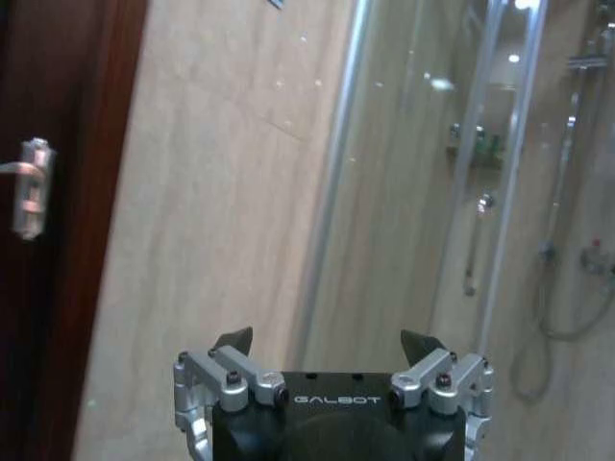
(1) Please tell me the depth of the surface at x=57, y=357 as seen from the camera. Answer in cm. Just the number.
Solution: 54.9
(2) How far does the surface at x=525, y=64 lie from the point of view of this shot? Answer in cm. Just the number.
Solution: 59.0
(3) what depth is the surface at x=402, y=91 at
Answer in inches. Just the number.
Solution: 30.7
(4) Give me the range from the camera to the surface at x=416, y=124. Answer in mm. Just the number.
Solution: 733
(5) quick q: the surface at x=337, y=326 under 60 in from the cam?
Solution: yes
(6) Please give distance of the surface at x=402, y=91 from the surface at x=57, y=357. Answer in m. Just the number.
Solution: 0.832
